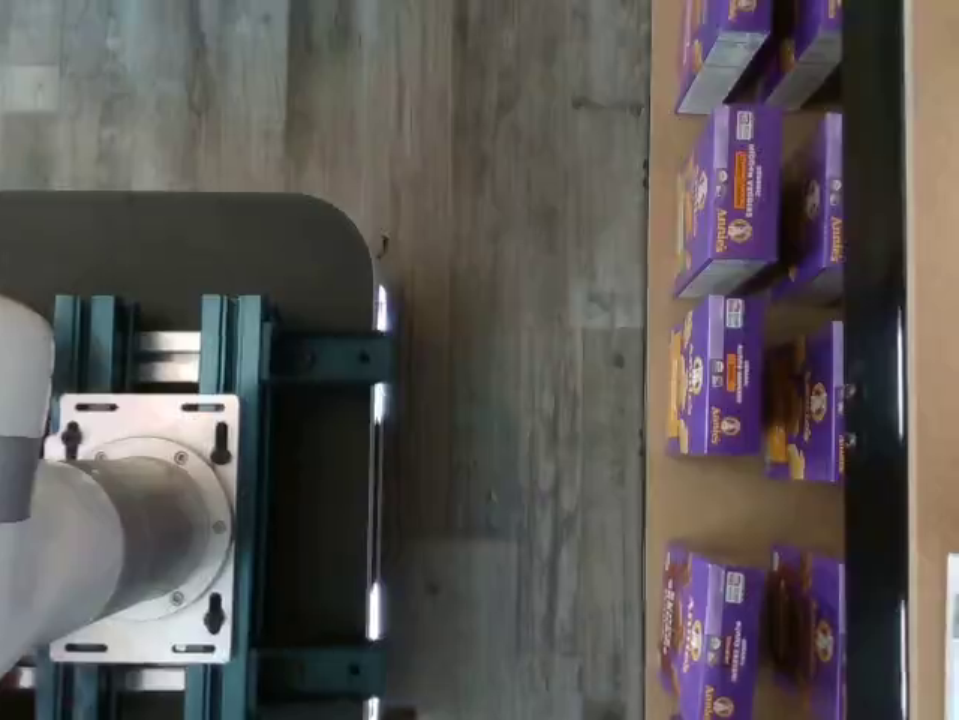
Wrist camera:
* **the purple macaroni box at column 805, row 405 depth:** 83.4 cm.
